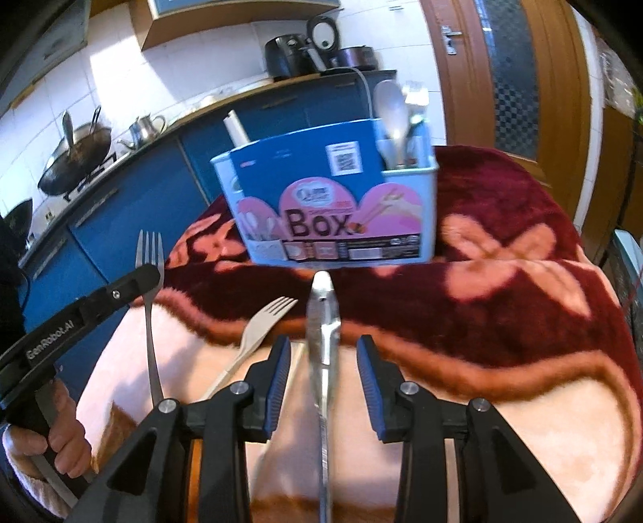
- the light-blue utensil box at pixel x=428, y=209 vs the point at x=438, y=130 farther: point at x=438, y=130
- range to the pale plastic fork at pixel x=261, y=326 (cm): 18
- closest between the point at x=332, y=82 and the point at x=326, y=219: point at x=326, y=219
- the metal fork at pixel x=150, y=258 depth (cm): 15
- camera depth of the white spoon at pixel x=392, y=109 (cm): 17
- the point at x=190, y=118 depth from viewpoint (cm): 48
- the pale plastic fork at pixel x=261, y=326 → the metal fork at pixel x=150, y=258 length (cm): 10
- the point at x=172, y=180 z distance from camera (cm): 54
